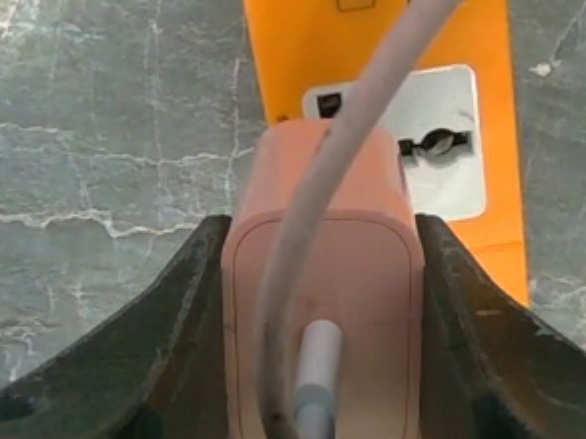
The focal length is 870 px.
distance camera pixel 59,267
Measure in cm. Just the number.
21
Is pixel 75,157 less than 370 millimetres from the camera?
yes
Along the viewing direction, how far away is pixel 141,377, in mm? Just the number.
86
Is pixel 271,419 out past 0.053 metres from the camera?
yes
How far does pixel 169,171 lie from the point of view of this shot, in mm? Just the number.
204
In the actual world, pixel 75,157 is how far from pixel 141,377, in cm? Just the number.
12
